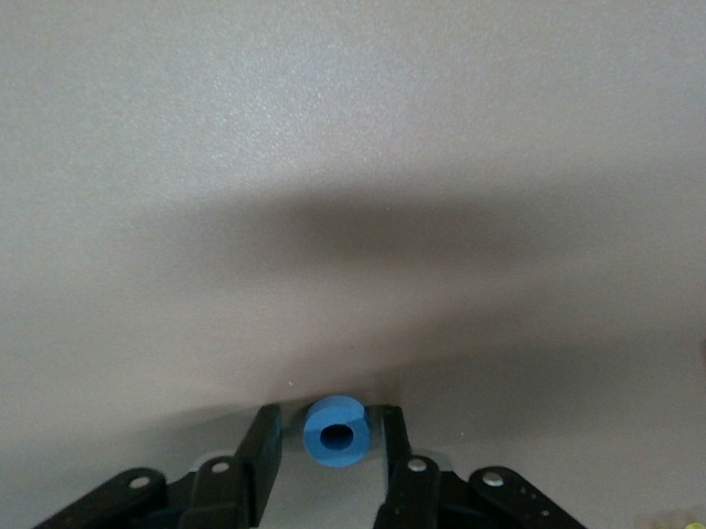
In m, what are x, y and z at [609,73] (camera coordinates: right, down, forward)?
(0.078, -0.061, 0.131)

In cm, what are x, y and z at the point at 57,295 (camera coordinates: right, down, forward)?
(-10.1, 0.9, 14.3)

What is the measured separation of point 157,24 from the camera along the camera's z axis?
0.12 m

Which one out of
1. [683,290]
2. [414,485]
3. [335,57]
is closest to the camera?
[414,485]

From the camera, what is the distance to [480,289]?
0.15 m

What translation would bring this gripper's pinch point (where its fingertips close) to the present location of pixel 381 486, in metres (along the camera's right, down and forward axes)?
(0.020, 0.022, 0.000)

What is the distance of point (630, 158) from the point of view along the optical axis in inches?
5.41

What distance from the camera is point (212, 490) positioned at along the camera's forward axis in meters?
0.10

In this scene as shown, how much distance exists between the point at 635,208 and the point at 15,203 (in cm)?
20.2

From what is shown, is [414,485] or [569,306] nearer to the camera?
[414,485]

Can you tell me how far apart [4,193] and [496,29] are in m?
0.16

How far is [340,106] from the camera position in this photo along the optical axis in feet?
0.43

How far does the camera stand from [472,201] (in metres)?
0.14

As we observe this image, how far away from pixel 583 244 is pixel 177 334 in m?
0.14

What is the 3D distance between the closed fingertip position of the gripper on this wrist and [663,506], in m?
0.14

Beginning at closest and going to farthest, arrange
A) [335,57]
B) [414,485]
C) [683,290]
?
[414,485] → [335,57] → [683,290]

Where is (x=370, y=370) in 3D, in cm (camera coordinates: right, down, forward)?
(0.5, 3.6, 15.3)

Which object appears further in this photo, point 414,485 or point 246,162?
point 246,162

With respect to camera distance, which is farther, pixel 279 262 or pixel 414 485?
pixel 279 262

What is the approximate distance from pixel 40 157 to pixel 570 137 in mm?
167

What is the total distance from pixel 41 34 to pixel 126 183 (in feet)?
0.15

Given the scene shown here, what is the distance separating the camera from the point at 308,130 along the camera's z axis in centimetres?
13.3

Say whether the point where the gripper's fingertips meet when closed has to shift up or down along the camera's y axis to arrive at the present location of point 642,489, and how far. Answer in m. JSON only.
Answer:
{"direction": "down", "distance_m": 0.025}

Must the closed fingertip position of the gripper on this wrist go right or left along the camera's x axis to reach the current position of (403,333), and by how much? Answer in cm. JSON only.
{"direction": "right", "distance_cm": 2.7}

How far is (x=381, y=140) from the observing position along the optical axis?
0.440 feet

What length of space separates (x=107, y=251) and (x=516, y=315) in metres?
0.14

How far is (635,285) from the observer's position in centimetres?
14.8
